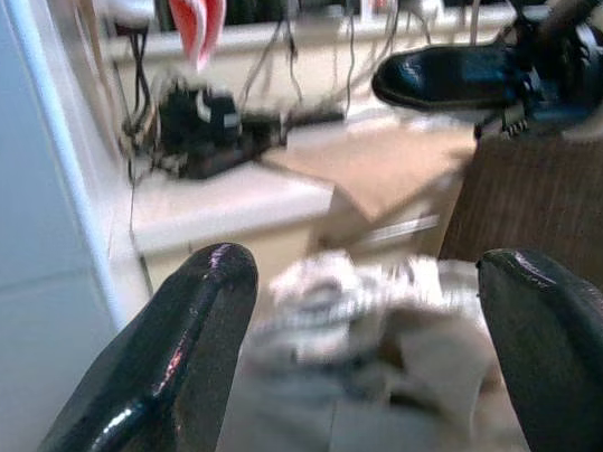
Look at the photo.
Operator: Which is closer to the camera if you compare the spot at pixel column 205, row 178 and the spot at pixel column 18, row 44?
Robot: the spot at pixel column 18, row 44
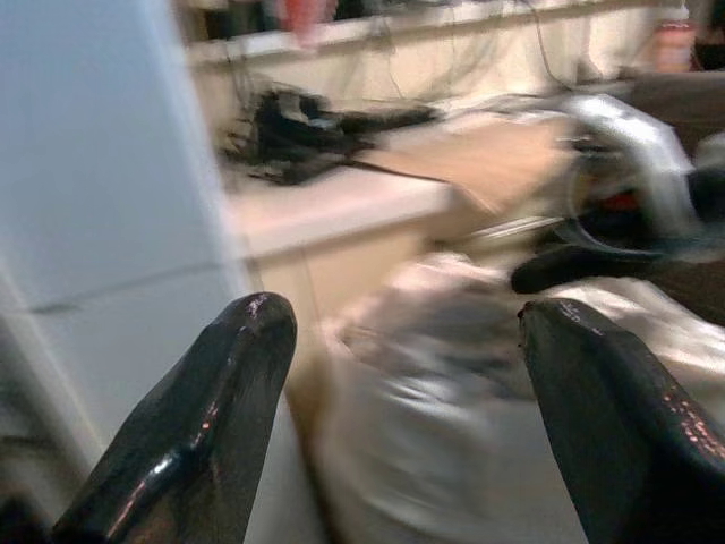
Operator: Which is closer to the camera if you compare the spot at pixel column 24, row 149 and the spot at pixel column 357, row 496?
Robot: the spot at pixel column 24, row 149
